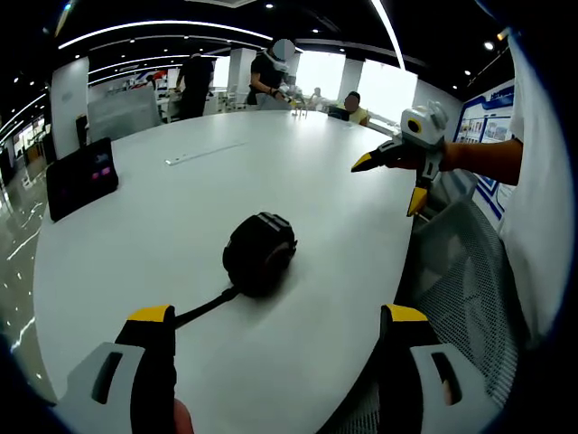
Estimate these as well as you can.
<question>Which sits closer to the camera, the tape measure @ 260,252 or the spot at pixel 319,115, in this frame?</question>
<answer>The tape measure @ 260,252 is nearer the lens.</answer>
<question>how far away is the spot at pixel 343,363 from the camera in this shot
Measure in millimeters.</question>
<answer>It's about 170 mm away.</answer>
<question>Tell me: the spot at pixel 240,184 or the spot at pixel 430,144, which is nearer the camera?</question>
<answer>The spot at pixel 430,144, by the look of it.</answer>
